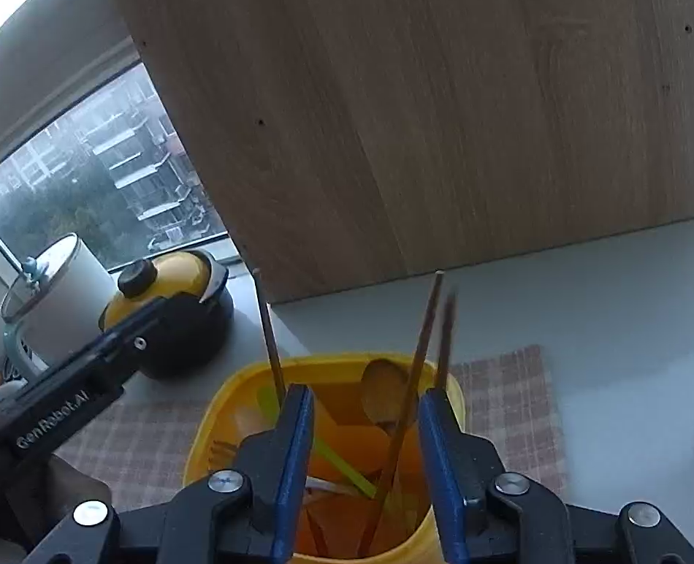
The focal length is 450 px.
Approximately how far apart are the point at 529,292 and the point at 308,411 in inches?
13.63

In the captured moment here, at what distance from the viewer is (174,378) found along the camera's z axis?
498 millimetres

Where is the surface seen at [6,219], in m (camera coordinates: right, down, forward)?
(-0.651, -0.118, 0.674)

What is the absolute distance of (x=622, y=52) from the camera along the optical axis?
0.299m

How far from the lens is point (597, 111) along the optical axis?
1.105 feet

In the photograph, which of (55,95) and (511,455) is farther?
(55,95)

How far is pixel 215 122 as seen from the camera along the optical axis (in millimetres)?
400

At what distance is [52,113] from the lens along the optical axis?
48.1 cm

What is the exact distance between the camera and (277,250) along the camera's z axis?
482mm

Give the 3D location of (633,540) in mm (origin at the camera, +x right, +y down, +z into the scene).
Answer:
(50, 46, 58)

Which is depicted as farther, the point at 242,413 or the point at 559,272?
the point at 559,272

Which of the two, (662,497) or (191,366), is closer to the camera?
(662,497)

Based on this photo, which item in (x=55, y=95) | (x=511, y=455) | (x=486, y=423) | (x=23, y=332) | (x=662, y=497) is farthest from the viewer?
(x=23, y=332)

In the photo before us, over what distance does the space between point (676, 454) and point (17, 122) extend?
787mm

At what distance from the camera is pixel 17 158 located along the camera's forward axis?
1.903 ft

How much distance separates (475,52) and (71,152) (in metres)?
0.583

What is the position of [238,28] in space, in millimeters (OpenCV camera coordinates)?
(-96, -221, 341)

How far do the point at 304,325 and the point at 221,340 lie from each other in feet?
0.330

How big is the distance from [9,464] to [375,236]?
38.6 cm

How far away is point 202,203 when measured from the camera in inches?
24.66

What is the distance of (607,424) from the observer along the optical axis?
284 millimetres

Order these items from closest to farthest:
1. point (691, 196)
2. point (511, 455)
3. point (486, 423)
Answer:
point (511, 455) → point (486, 423) → point (691, 196)

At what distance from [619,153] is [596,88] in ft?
0.226
